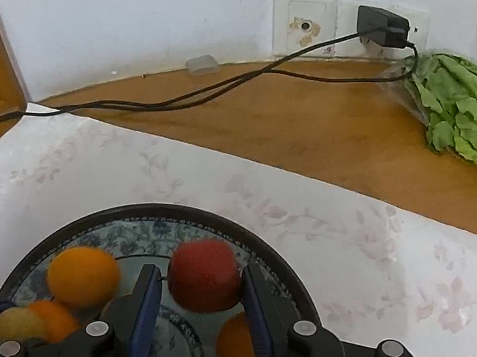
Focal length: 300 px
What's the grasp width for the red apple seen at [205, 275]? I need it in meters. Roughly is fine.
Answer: 0.03 m
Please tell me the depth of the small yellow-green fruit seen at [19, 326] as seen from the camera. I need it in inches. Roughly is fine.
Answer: 4 in
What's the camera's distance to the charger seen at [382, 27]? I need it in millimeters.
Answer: 252 mm
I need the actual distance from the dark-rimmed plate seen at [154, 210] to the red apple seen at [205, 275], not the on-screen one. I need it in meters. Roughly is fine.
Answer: 0.07 m
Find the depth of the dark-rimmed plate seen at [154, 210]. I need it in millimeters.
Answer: 173 mm
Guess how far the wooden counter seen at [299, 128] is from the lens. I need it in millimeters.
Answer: 255 mm
